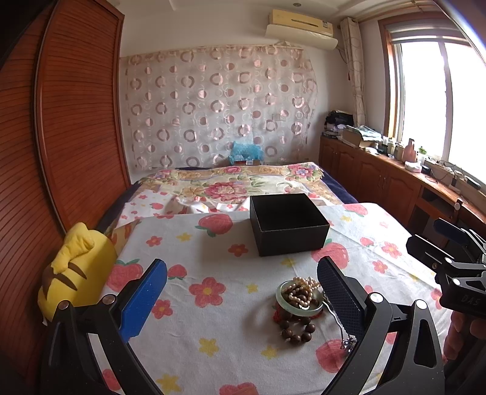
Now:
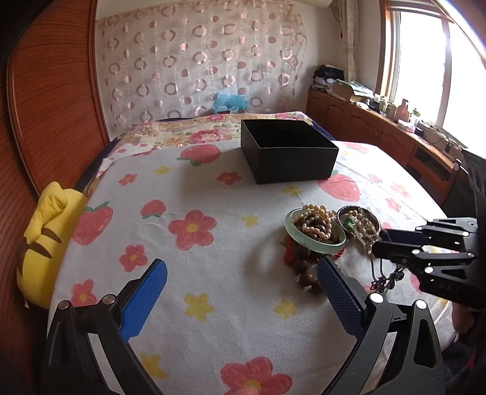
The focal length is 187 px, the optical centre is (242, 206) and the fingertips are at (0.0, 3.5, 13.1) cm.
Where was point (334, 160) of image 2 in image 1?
[326, 234]
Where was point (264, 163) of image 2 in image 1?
[265, 242]
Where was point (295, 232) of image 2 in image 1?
[281, 301]
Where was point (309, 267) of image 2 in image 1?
[291, 325]
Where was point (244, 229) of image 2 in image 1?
[247, 294]
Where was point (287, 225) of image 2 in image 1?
[277, 294]
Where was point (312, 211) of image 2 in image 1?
[299, 282]
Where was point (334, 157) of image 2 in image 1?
[326, 232]
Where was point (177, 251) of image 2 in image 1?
[196, 307]
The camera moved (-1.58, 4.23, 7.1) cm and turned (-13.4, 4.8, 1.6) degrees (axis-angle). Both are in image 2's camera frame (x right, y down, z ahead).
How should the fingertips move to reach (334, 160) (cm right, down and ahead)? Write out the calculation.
In image 1: (326, 234)
Lens distortion: too large to triangulate
Depth ~ 25.8 cm
Right of the camera ~ 14.2 cm
Down from the camera ~ -7.1 cm
Offset = (right, down, depth) - fingertips = (14.2, -7.1, 25.8) - (0.0, 3.5, 13.1) = (14.2, -10.6, 12.7) cm
Between the fingers? no
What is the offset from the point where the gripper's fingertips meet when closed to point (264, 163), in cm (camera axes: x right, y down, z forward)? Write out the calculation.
In image 1: (265, 242)
Lens distortion: too large to triangulate
Depth ~ 24.1 cm
Right of the camera ~ 2.8 cm
Down from the camera ~ -5.8 cm
Offset = (right, down, depth) - fingertips = (2.8, -5.8, 24.1) - (0.0, 3.5, 13.1) = (2.8, -9.3, 11.0) cm
Between the fingers? no
